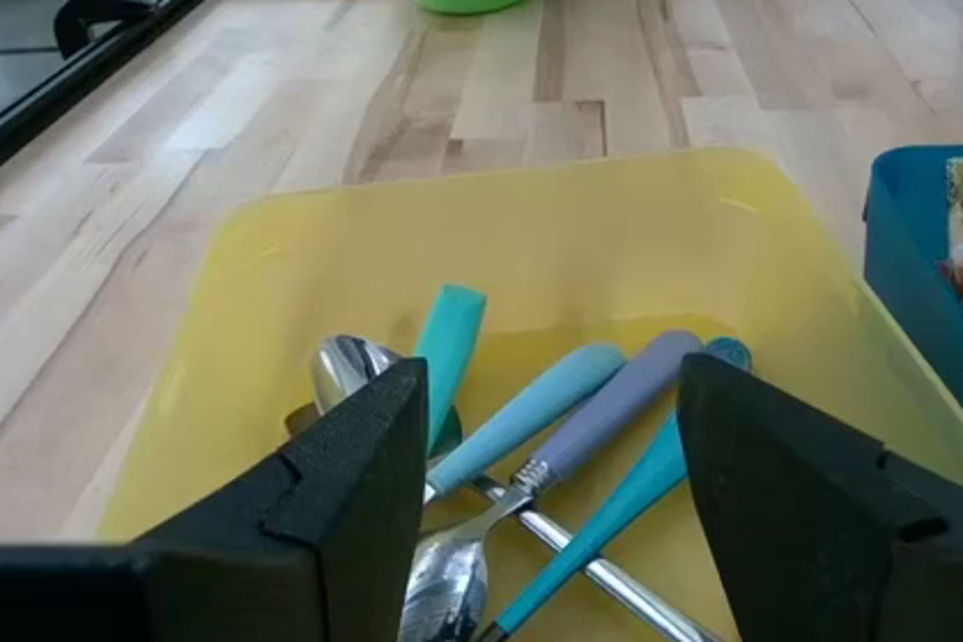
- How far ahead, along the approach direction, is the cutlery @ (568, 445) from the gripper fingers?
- 3.8 inches
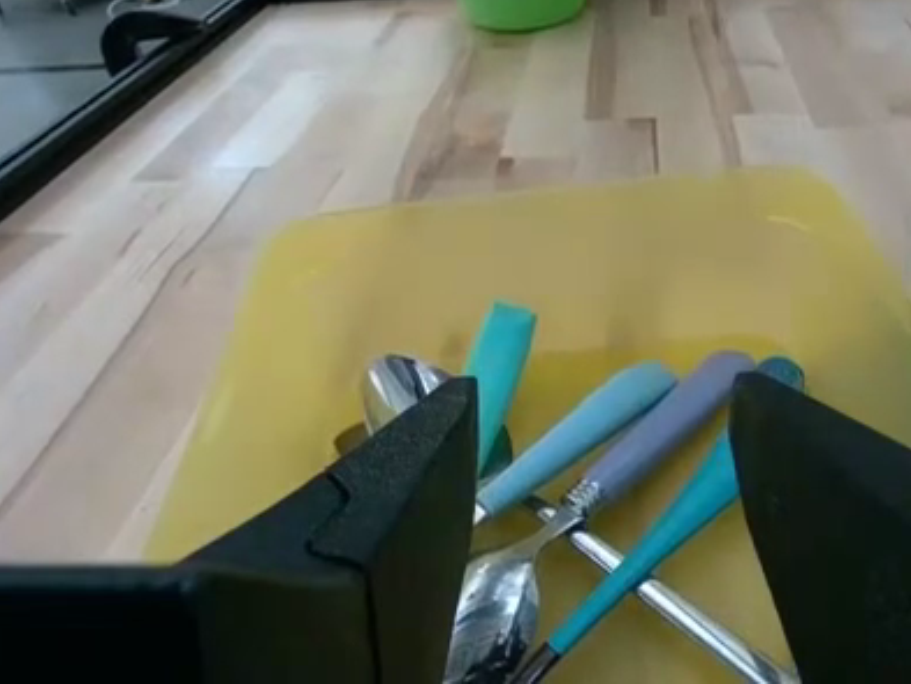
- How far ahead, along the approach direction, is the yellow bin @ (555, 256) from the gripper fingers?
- 5.8 inches
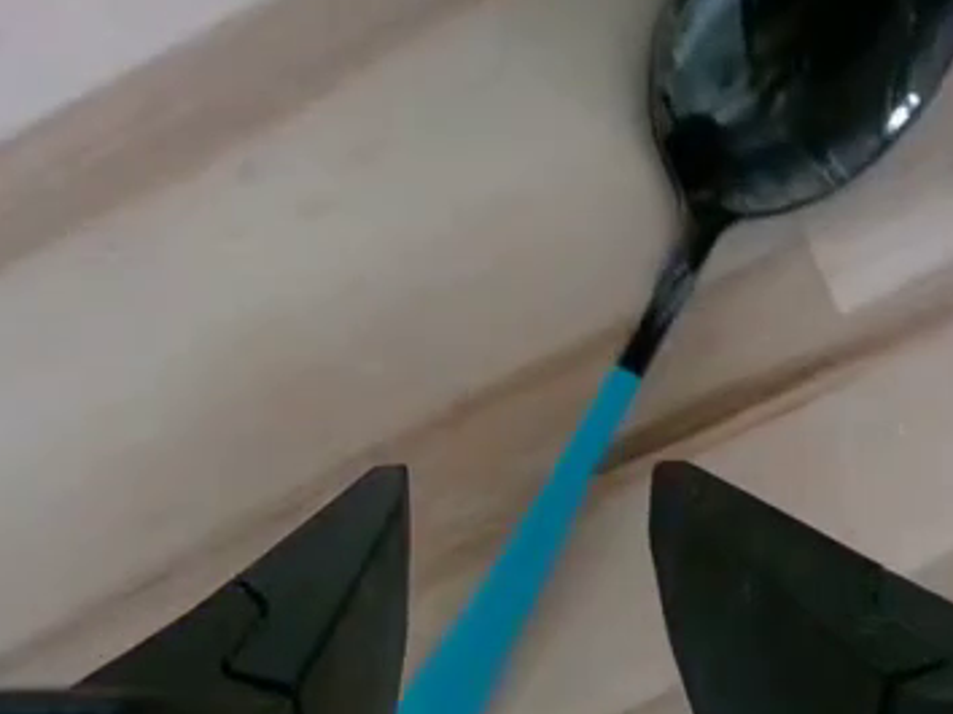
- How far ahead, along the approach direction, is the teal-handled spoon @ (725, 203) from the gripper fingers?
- 2.0 inches
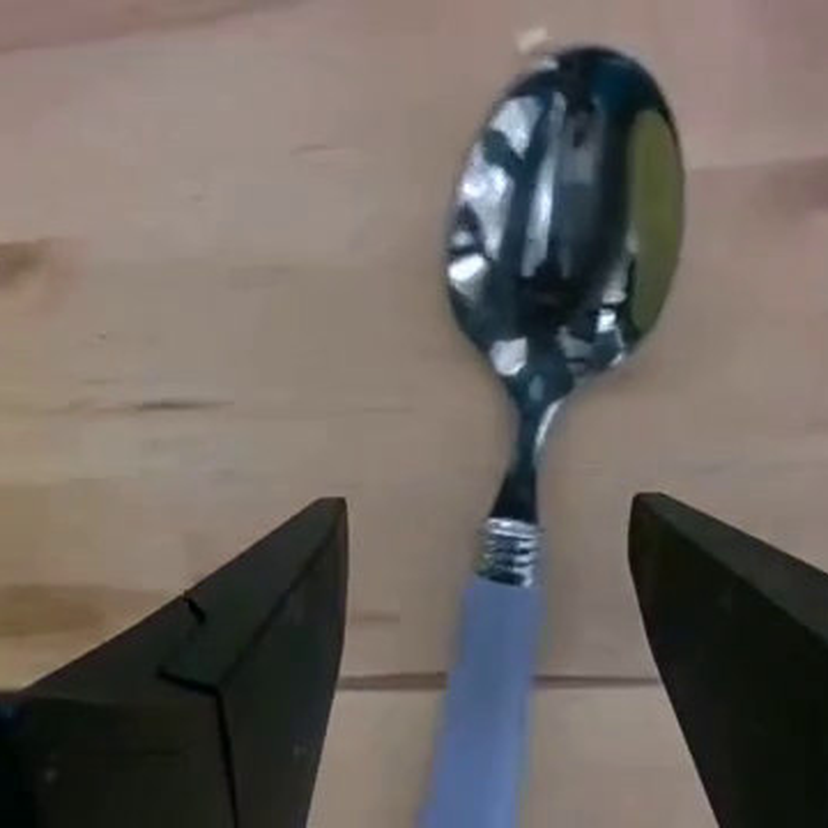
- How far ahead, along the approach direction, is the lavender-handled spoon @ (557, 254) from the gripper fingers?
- 0.9 inches
